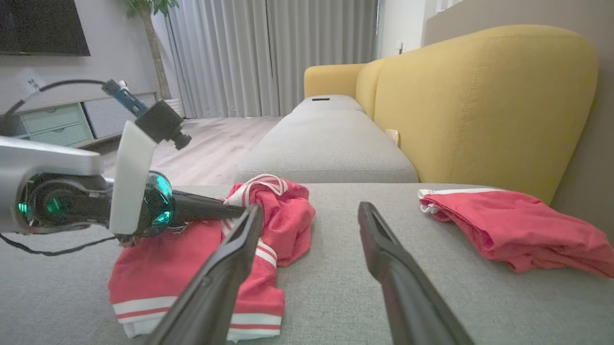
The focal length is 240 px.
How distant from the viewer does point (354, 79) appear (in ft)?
8.84

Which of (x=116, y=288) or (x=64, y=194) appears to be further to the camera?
(x=116, y=288)

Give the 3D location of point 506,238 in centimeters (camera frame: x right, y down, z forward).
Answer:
(19.8, 4.7, 22.9)

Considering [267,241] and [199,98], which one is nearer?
[267,241]

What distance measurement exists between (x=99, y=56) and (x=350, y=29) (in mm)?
3117

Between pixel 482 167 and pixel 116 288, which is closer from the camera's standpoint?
pixel 116 288

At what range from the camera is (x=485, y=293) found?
0.768 ft

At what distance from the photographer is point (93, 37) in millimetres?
2348

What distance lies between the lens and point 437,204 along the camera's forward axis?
0.32 meters

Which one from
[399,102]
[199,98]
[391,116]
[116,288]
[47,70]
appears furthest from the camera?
[199,98]

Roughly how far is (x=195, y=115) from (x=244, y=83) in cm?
103.4

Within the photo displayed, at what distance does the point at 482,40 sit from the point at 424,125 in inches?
9.88

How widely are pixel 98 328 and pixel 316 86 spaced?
301.2 cm

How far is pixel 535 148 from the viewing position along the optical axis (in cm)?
53.2

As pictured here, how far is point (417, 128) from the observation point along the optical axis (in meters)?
0.76

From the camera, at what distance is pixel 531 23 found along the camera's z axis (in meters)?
0.67

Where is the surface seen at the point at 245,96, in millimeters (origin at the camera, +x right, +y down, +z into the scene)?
(-1000, -1542, 3821)

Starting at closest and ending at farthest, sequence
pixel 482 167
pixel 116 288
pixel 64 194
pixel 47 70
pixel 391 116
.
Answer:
pixel 64 194, pixel 116 288, pixel 482 167, pixel 391 116, pixel 47 70

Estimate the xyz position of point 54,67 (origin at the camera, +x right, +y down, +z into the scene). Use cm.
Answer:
(-229.7, -113.1, 200.8)

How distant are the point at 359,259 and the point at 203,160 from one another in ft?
6.28

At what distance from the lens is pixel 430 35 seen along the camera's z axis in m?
1.48

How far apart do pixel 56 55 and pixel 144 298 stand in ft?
9.97

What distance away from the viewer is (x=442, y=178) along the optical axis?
62.5cm
